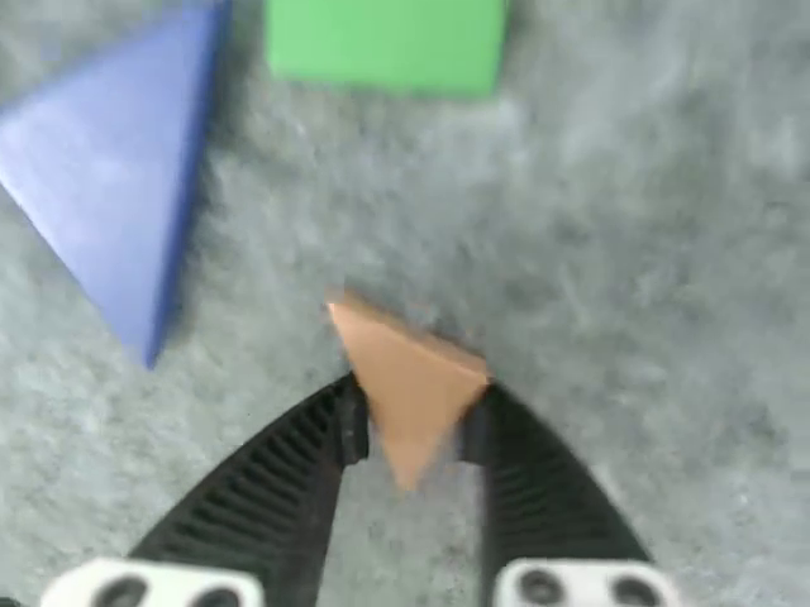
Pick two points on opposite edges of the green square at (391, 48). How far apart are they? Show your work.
Actual size ~ 3.9 cm
Endpoints: (265, 48), (501, 48)
Size in pixels = 501 - 265 = 236 px
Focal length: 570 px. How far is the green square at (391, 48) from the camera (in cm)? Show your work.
Distance = focal length * actual size / size in pixels = 570 * 3.9 / 236 = 9.4 cm
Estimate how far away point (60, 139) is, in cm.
10.1
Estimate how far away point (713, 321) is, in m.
0.118
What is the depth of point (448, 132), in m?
0.103
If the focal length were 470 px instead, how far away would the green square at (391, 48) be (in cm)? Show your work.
Distance = focal length * actual size / size in pixels = 470 * 3.9 / 236 = 7.8 cm
